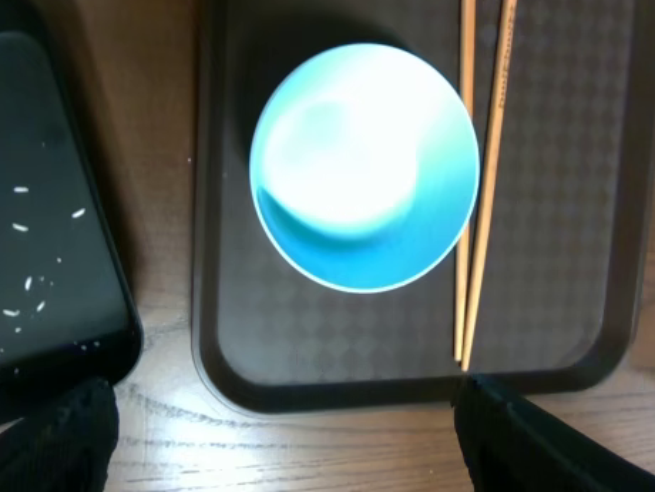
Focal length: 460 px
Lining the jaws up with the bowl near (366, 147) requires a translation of 49 mm right and 0 mm up.
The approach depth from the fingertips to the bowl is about 194 mm.
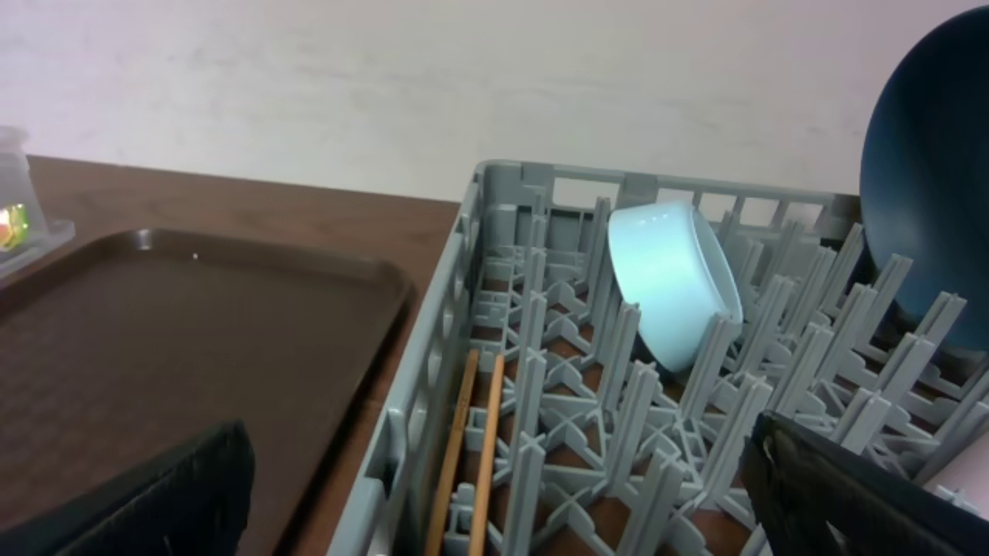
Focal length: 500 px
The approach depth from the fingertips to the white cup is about 211 mm.
